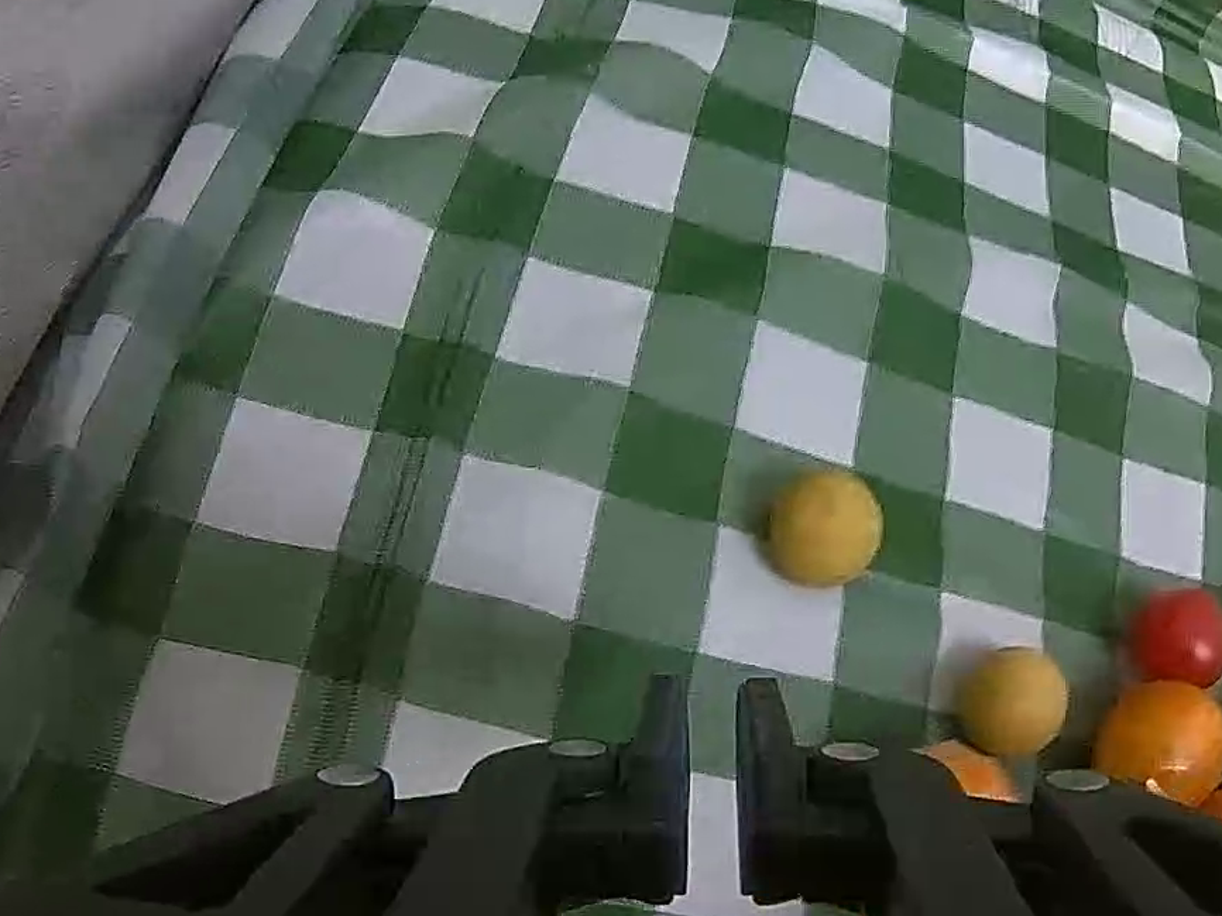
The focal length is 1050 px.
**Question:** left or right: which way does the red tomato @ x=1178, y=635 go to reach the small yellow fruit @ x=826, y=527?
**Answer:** left

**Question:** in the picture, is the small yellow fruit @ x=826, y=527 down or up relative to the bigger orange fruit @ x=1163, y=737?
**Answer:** up

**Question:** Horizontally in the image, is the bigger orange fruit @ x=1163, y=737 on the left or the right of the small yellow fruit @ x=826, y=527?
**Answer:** right

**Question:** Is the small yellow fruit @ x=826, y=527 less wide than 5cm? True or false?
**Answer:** True

